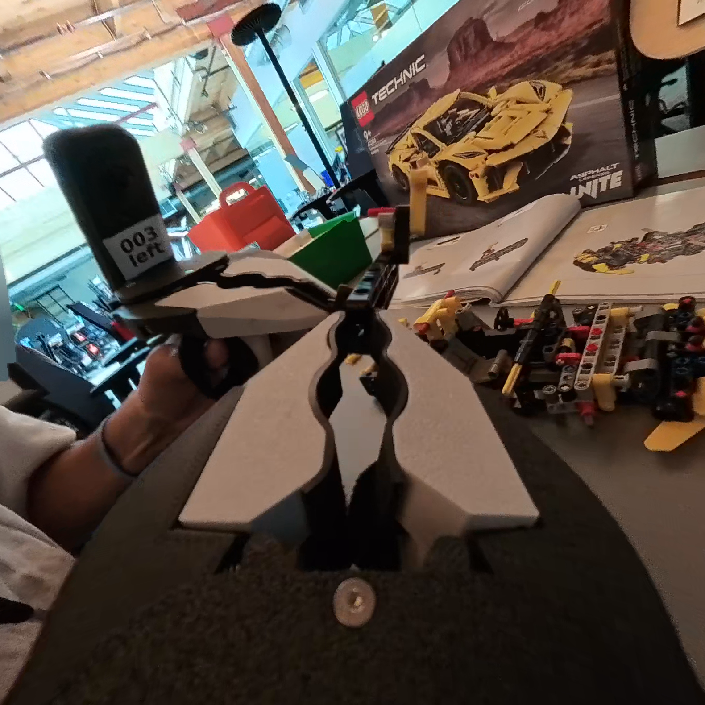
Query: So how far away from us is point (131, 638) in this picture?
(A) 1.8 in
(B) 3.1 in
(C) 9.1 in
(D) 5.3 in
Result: (A) 1.8 in
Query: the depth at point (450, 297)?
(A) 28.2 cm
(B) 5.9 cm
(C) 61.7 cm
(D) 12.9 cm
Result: (A) 28.2 cm
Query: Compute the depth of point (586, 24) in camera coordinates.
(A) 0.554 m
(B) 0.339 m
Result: (B) 0.339 m
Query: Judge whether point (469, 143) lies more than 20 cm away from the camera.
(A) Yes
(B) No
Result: (A) Yes
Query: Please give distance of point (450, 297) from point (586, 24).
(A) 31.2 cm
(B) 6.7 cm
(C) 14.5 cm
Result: (A) 31.2 cm
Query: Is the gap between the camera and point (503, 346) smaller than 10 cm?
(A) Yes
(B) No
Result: (B) No
